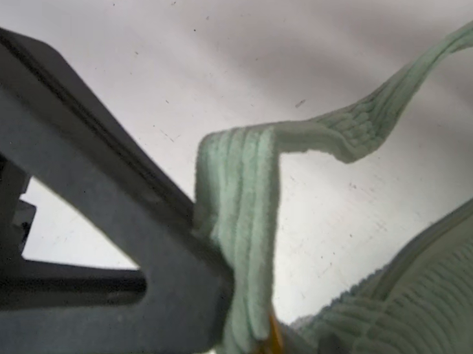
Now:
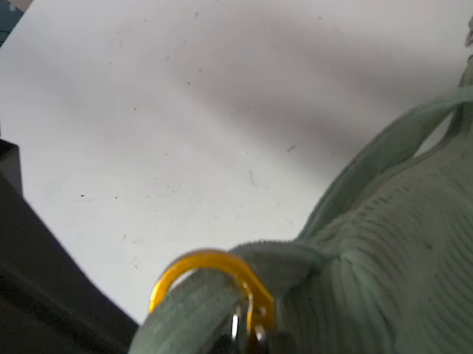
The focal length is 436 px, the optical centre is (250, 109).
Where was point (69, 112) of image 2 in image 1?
[68, 52]
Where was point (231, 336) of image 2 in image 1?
moved
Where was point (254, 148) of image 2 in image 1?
[261, 101]
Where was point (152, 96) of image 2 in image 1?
[156, 41]
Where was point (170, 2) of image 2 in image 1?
out of view
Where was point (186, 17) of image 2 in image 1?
out of view
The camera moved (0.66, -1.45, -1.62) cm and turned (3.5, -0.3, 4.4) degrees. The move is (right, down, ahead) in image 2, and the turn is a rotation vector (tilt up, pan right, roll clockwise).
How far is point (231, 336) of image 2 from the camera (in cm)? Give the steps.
In image 1: it moved, so can't triangulate
Estimated depth: about 8.9 cm
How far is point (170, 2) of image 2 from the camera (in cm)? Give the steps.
In image 1: out of view, so can't triangulate
Estimated depth: about 43.7 cm
